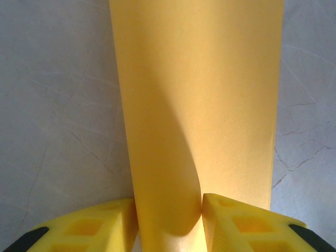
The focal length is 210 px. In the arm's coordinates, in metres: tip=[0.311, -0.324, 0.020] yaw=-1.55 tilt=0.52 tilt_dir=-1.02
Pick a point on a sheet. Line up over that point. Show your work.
Sheet: pixel (210, 94)
Going straight down, the gripper lands at: (166, 204)
Offset right in the image ~ 0.021 m
Offset up in the image ~ 0.049 m
Image right, in the arm's axes = (cos(yaw), sin(yaw)) = (cos(-1.55), sin(-1.55)) = (0.021, -1.000)
Image up, in the arm's axes = (-sin(yaw), cos(yaw)) = (1.000, 0.021)
Move = offset right * image right + offset up * image up = 0.021 * (0.021, -1.000) + 0.049 * (1.000, 0.021) = (0.049, -0.020) m
Target = tip + move = (0.311, -0.324) + (0.049, -0.020) = (0.360, -0.344) m
Distance to move = sqrt(0.049**2 + (-0.020)**2) = 0.053 m
Lined up already (within 0.02 m)? 0.053 >= 0.02, so no
